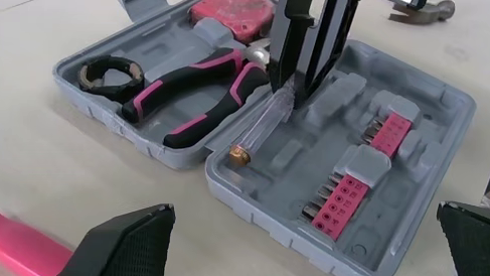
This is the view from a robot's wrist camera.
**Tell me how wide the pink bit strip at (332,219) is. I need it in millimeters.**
16 mm

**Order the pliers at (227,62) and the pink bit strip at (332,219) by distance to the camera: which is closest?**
the pink bit strip

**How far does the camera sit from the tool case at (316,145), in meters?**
0.26 m

